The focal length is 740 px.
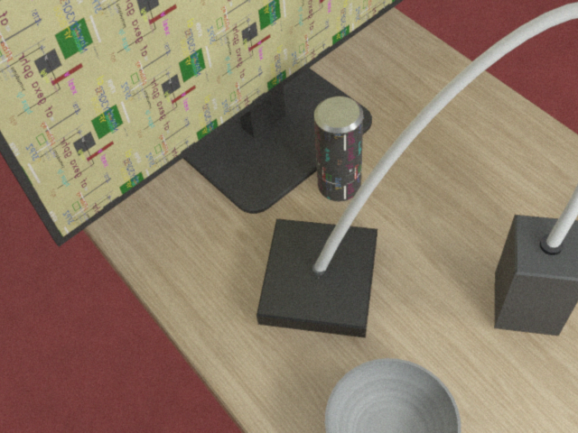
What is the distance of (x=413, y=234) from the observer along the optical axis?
85.9 centimetres

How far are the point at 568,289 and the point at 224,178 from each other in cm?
42.0

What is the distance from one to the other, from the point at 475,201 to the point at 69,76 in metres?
0.485

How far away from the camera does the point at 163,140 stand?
0.803 m

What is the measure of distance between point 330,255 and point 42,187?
0.302 meters

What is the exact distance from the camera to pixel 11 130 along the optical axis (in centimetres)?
64.8

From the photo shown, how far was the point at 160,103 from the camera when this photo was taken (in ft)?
2.504

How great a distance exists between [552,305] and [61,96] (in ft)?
1.662

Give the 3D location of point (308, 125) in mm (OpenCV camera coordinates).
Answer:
(25, -117, 949)

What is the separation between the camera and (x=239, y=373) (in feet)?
2.541

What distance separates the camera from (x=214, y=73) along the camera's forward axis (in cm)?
79.5

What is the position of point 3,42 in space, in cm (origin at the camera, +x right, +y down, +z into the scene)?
(-23.0, -14.0, 58.9)

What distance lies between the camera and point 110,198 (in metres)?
0.800

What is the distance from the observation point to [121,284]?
1.552 metres

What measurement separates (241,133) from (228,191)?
94mm

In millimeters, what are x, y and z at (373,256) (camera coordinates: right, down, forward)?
(93, 44, 817)

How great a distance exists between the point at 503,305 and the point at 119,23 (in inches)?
18.03

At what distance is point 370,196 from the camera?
2.930 feet
